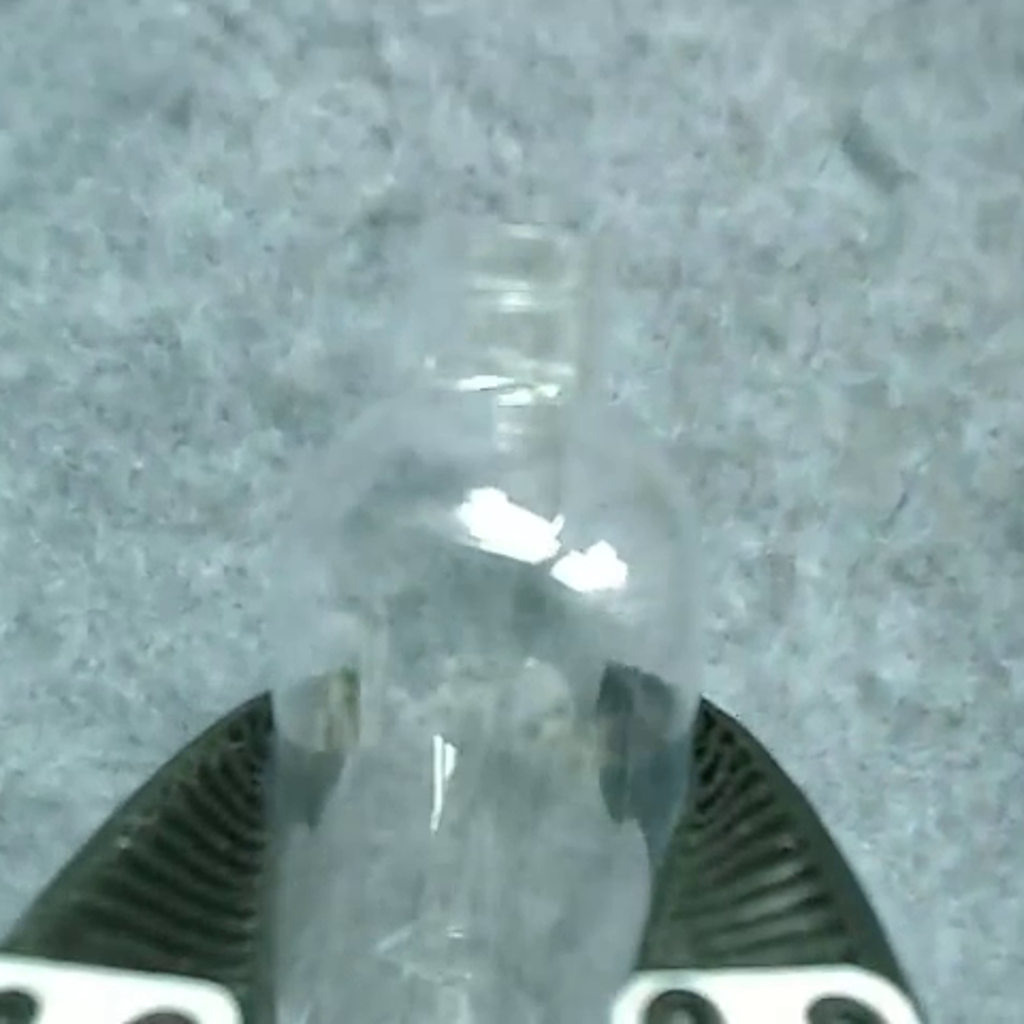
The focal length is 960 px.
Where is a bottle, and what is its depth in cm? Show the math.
Location: (489, 602)
Edges: (276, 624), (696, 624)
Span in pixels = 696 - 276 = 420 px
True span: about 5.3 cm
Distance = focal length * true span / span in pixels = 960 * 5.3 / 420 = 12.1 cm
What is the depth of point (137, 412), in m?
0.121
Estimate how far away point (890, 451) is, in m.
0.129
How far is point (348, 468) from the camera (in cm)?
11.9
